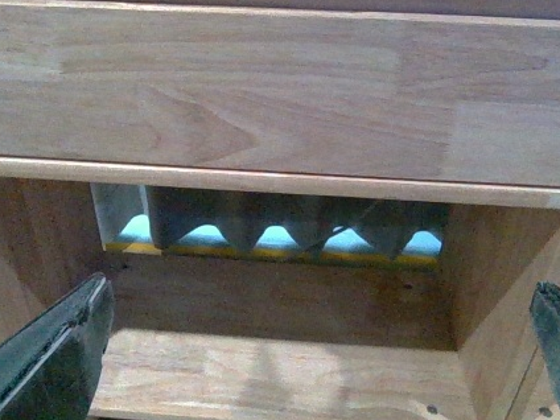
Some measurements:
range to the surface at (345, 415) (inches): 25.6
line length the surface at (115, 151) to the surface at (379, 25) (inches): 9.0
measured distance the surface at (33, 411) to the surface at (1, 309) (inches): 23.2
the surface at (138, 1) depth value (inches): 14.2
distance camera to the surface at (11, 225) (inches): 23.2
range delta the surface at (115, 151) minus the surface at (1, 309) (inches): -6.3
